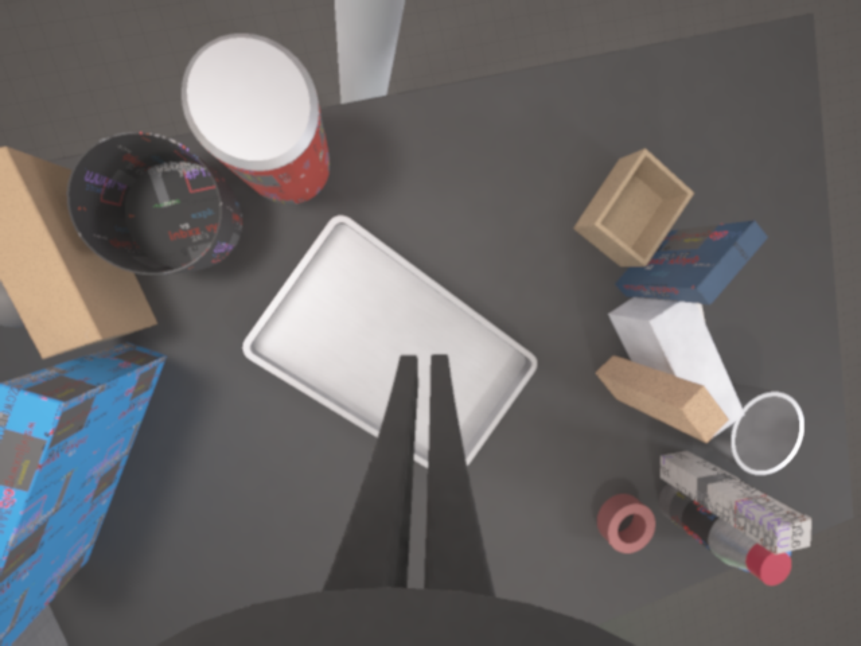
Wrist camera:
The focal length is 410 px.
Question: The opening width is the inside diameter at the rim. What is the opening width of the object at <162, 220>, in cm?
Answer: 8.4

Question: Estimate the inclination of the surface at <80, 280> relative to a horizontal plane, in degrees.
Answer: 89

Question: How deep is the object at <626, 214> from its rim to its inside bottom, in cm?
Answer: 3.0

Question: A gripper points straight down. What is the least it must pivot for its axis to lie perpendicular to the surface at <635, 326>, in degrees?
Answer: 90

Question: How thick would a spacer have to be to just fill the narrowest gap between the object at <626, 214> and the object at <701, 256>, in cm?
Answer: 0.7

